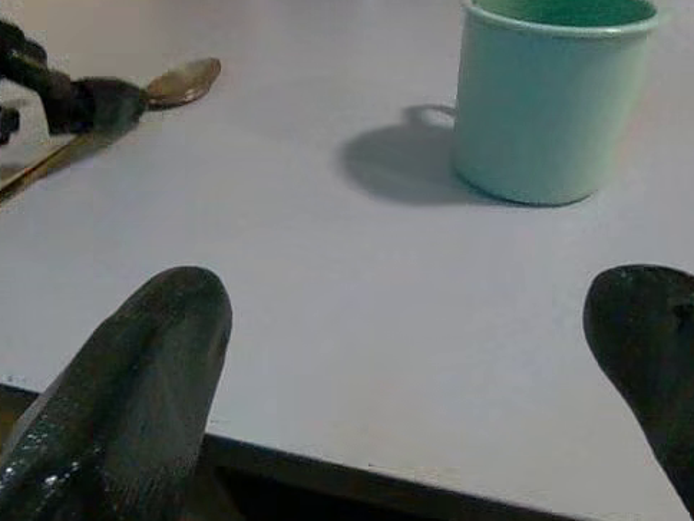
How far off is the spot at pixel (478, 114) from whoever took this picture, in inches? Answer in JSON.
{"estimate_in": 9.9}

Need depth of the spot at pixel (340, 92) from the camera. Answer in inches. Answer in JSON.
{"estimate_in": 14.4}

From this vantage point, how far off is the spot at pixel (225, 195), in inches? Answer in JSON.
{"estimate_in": 10.8}

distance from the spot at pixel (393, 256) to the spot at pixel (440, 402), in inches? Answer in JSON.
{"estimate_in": 2.9}

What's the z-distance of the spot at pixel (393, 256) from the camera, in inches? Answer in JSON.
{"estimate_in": 9.3}

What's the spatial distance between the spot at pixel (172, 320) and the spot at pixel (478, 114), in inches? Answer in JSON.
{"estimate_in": 8.0}

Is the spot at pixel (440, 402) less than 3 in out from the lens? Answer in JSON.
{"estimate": false}

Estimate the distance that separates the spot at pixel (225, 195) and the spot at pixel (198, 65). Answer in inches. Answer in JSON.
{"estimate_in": 6.4}

